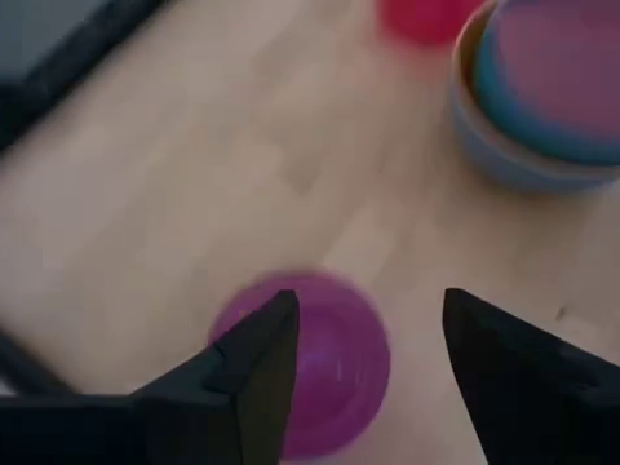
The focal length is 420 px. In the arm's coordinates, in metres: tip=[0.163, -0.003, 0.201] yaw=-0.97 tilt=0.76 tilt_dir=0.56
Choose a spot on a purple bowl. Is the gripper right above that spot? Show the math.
Purple bowl: pixel (322, 355)
Spot straight below the gripper: (339, 379)
Offset right in the image: about -0.013 m
Offset up in the image: about 0.017 m
Image right, in the arm's axes = (cos(yaw), sin(yaw)) = (cos(-0.97), sin(-0.97)) = (0.565, -0.825)
Image up, in the arm's axes = (-sin(yaw), cos(yaw)) = (0.825, 0.565)
Move = offset right * image right + offset up * image up = -0.013 * (0.565, -0.825) + 0.017 * (0.825, 0.565) = (0.007, 0.020) m
Goal = tip + move = (0.163, -0.003) + (0.007, 0.020) = (0.170, 0.017) m
Distance to move = sqrt(0.007^2 + 0.020^2) = 0.021 m
Lined up (within 0.02 m)? 0.021 >= 0.02, so no
